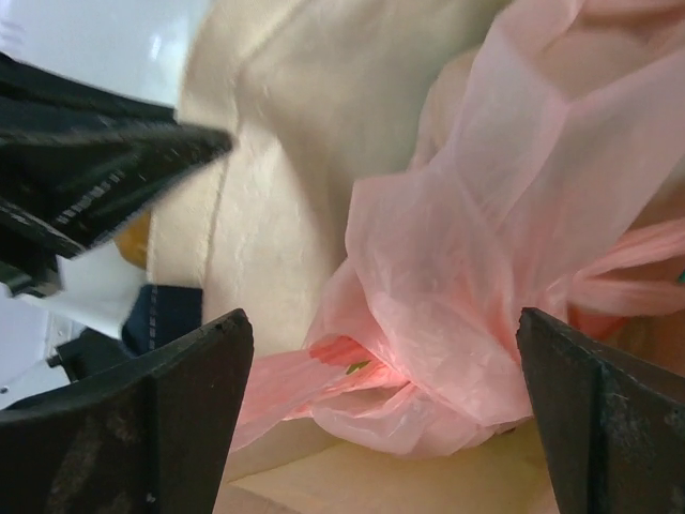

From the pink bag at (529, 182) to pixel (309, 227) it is 5.1 inches.
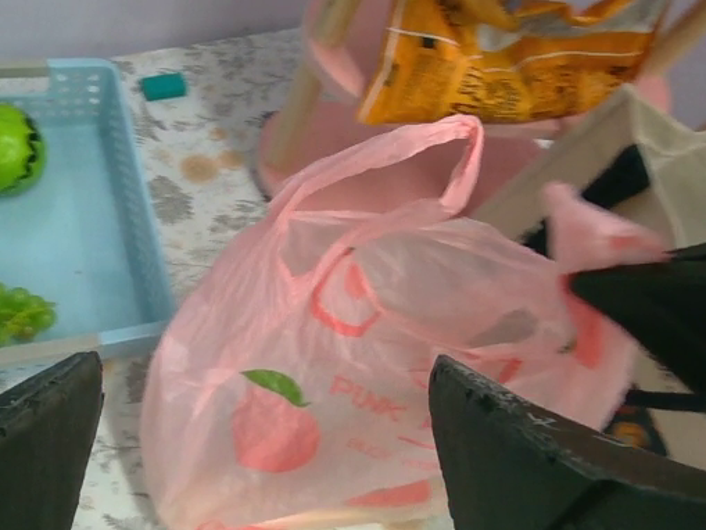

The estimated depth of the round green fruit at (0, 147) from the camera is 19.3 inches.
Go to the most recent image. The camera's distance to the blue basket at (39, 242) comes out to 21.0 inches.
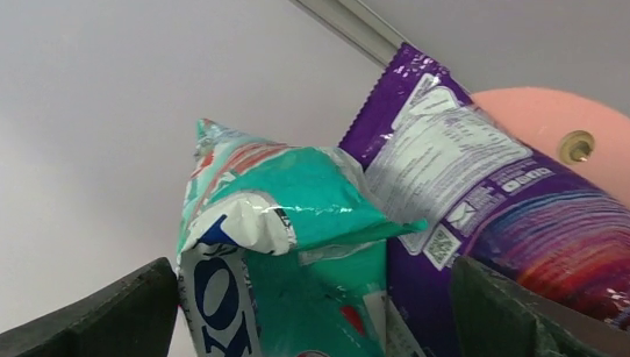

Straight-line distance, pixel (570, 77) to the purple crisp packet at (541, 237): 13.5 inches.
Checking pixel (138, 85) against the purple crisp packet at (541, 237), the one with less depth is the purple crisp packet at (541, 237).
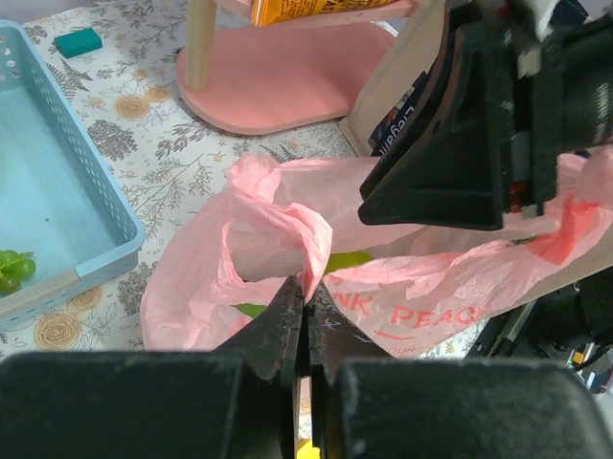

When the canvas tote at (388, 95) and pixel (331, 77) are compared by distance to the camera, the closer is the canvas tote at (388, 95).
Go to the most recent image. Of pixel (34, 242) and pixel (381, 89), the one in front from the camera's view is pixel (34, 242).
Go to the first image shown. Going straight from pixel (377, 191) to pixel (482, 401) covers 3.4 inches.
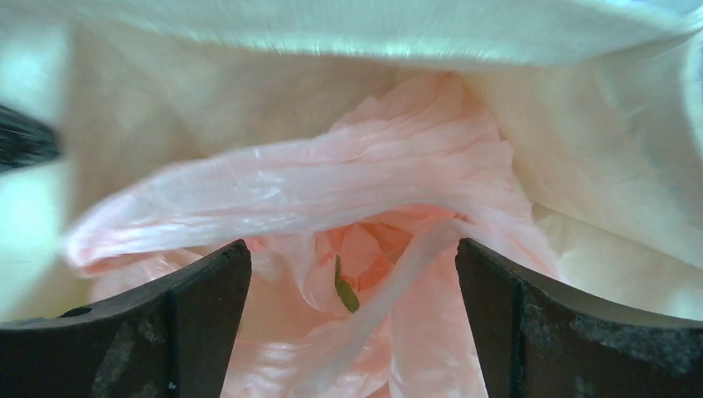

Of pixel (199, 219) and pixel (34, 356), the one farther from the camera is pixel (199, 219).
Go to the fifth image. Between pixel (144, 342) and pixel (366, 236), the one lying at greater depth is pixel (366, 236).
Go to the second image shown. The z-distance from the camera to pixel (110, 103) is 22.8 inches.
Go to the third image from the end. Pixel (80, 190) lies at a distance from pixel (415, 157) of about 12.7 inches.
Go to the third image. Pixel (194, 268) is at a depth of 4.9 inches.
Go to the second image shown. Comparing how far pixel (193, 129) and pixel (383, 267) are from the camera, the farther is pixel (193, 129).
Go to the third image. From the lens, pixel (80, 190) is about 16.4 inches away.
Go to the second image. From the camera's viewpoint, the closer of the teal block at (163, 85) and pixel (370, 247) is pixel (370, 247).
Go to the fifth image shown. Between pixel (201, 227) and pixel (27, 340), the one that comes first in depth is pixel (27, 340).
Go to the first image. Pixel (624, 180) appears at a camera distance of 6.2 inches.
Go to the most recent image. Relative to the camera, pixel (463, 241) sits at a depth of 5.7 inches.
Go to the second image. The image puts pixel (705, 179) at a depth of 23.6 inches.
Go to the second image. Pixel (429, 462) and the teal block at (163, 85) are 20.4 inches apart.
